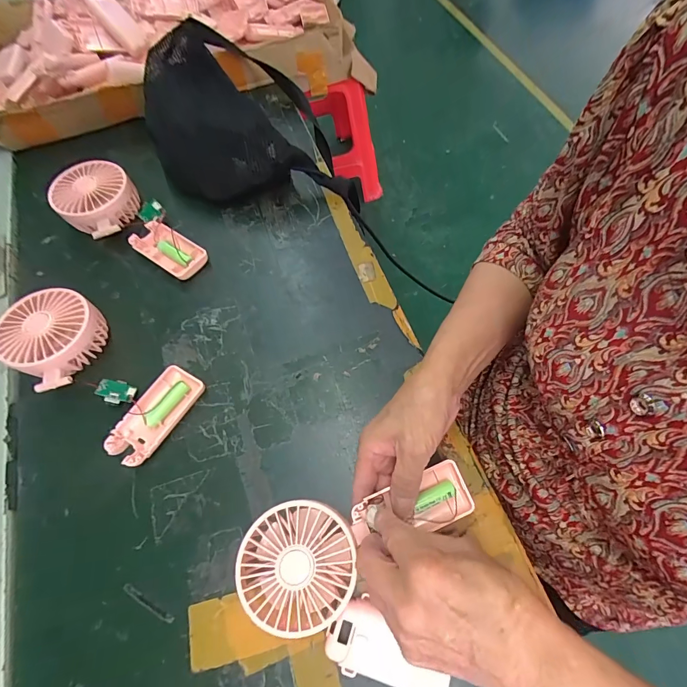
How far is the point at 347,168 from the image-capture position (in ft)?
4.789

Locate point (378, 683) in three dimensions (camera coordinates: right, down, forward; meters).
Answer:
(0.026, 0.246, 0.257)

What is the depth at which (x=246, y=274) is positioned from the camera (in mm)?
455

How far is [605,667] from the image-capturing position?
17.1cm

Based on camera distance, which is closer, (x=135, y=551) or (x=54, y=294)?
(x=135, y=551)

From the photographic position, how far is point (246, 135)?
45.6cm

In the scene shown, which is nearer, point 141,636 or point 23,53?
point 141,636

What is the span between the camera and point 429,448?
0.267 m

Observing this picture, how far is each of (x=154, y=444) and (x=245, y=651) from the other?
18.8 centimetres

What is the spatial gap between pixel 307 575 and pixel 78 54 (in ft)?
2.345

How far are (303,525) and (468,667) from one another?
0.448 ft

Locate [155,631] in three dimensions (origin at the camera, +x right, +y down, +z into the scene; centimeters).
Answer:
(-14.5, 22.7, 30.0)

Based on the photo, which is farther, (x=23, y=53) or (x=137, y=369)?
(x=23, y=53)

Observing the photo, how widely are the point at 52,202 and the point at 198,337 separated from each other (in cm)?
24.5

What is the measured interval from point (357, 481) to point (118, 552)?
212 millimetres

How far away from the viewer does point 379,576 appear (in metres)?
0.221

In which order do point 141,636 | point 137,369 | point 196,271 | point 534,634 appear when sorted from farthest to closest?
point 196,271, point 137,369, point 141,636, point 534,634

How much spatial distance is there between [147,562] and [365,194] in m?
1.562

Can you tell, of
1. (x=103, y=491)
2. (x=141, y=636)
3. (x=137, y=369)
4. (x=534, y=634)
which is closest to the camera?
(x=534, y=634)

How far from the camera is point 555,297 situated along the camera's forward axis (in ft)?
0.848

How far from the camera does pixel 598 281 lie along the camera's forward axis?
0.220 meters

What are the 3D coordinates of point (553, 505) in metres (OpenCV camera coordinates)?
(0.185, 0.142, 0.301)

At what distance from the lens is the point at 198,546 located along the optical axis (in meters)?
0.323
